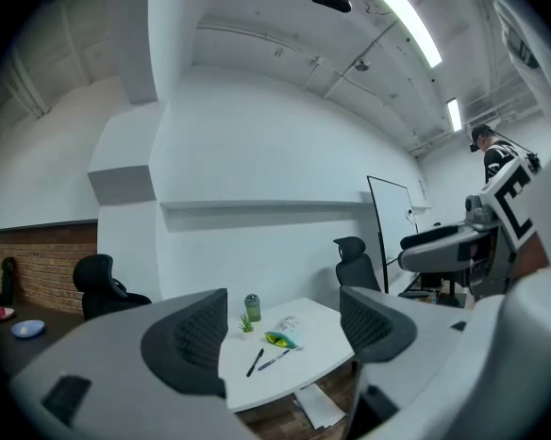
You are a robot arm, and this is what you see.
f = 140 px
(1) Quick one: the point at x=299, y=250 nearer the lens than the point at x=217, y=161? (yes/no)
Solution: no
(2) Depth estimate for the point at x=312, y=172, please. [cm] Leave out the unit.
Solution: 113.8
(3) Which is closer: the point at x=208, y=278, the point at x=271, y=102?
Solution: point at x=208, y=278
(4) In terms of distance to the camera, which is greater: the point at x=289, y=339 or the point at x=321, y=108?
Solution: point at x=321, y=108
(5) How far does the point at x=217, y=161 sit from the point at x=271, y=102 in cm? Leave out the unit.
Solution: 91.2
